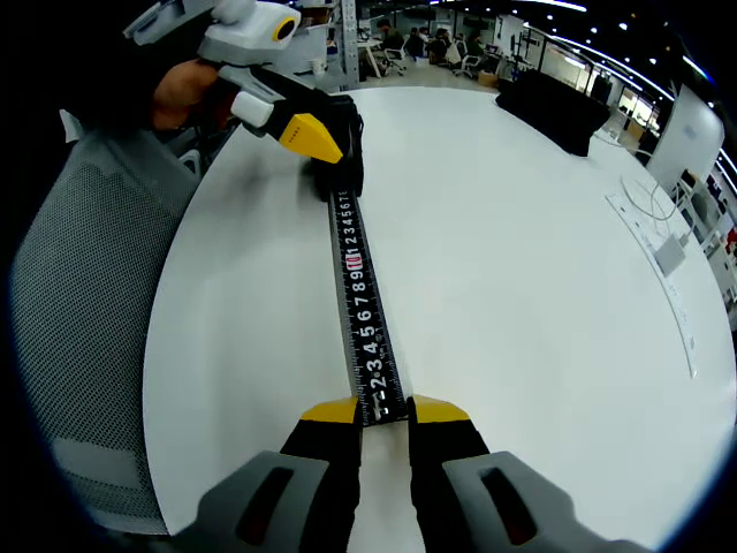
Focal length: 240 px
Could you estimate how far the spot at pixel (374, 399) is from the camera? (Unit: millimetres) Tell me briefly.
The spot at pixel (374, 399) is at a depth of 112mm.
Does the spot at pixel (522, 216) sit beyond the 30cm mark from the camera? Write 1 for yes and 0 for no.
0
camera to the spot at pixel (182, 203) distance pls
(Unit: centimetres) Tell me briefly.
The depth of the spot at pixel (182, 203) is 24.7cm.
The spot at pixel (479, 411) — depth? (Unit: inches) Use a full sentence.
From the lens, the spot at pixel (479, 411) is about 4.7in away.
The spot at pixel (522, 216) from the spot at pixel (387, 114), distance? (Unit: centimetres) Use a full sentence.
The vector from the spot at pixel (522, 216) to the spot at pixel (387, 114) has a length of 27.1cm.
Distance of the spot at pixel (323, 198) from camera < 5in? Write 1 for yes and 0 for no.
0
